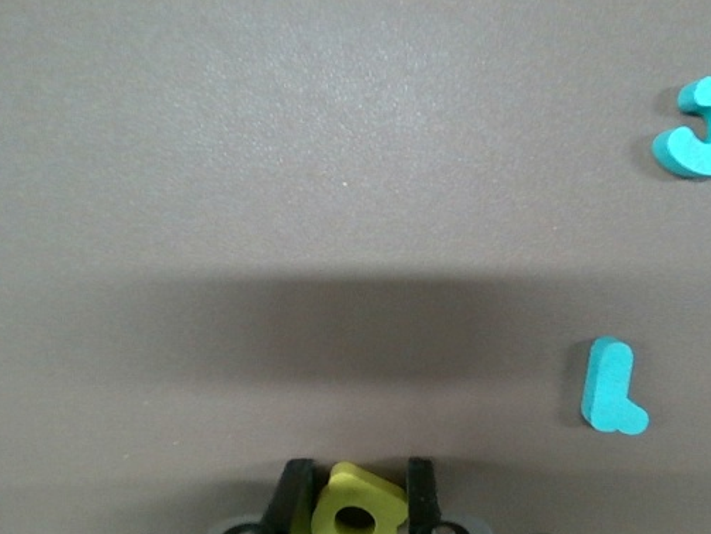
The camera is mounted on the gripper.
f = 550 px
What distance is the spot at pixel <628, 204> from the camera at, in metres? 0.145 metres
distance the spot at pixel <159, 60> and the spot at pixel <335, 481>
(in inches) 4.8 inches
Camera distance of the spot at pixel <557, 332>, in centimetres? 14.9 centimetres
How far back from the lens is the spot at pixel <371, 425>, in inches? 6.0 inches
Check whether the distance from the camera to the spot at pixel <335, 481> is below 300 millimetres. yes
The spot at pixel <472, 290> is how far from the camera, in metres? 0.149 metres
